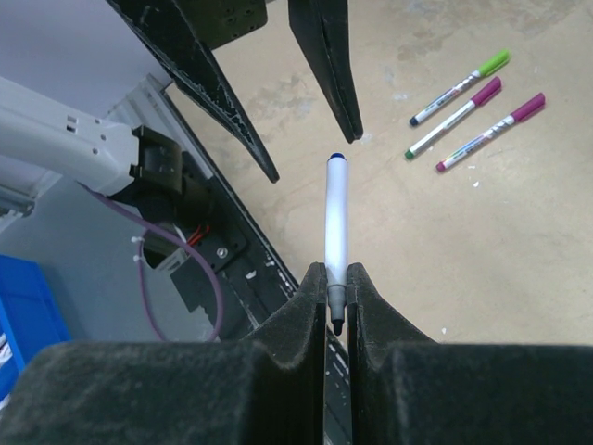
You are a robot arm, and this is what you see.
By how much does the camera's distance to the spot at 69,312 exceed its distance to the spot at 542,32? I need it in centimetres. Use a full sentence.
Seen from the camera, the spot at 69,312 lies further off than the spot at 542,32 by about 16.9 centimeters.
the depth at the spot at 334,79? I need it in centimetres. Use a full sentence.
The spot at 334,79 lies at roughly 18.9 centimeters from the camera.
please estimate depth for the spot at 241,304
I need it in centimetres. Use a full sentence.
The image puts the spot at 241,304 at a depth of 49.9 centimeters.
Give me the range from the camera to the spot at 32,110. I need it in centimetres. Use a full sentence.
From the lens, the spot at 32,110 is about 37.2 centimeters away.
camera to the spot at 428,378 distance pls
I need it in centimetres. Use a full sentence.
The camera is separated from the spot at 428,378 by 3.1 centimeters.
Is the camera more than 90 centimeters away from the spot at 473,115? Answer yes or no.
no
